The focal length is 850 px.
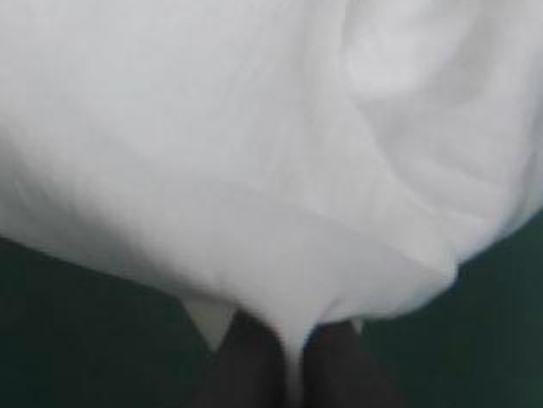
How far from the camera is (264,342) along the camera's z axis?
10.7 cm

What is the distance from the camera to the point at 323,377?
9.8cm

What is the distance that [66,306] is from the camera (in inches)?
9.81

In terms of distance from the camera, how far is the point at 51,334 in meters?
0.251

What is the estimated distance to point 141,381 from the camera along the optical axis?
24.7 cm

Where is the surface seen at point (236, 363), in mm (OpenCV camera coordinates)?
(-4, 18, 101)

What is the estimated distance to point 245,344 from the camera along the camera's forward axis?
0.349 ft

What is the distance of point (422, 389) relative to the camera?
236mm

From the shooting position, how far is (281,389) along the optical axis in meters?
0.102

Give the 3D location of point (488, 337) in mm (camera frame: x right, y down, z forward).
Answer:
(58, 35, 232)

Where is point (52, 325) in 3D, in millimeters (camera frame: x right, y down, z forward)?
(-63, 35, 250)

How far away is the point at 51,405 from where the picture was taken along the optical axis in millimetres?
252
